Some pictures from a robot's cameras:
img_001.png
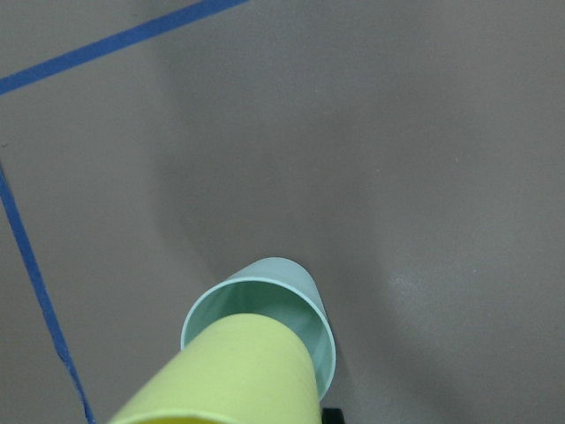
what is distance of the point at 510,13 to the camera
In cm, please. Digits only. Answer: 25
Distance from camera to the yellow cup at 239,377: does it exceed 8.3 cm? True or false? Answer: True
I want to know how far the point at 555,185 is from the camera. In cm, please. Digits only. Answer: 26
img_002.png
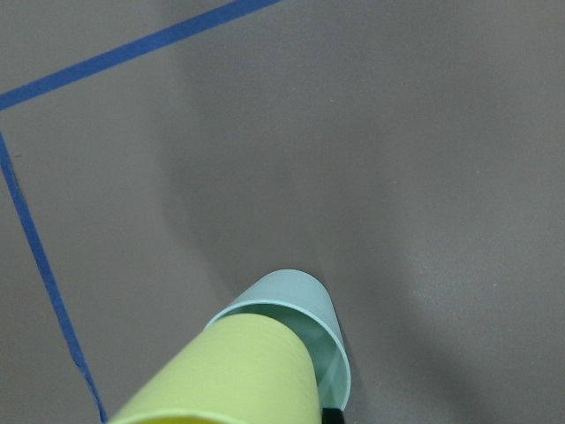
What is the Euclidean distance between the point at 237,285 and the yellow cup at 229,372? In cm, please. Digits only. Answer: 18
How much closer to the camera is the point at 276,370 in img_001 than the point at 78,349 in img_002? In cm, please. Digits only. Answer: 19
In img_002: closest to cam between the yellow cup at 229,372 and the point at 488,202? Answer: yellow cup at 229,372
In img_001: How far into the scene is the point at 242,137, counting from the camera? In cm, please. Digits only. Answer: 28
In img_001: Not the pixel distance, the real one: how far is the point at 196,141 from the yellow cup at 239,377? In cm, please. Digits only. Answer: 20
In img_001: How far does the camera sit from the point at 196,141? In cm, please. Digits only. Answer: 28
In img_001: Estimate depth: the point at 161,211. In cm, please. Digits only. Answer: 29
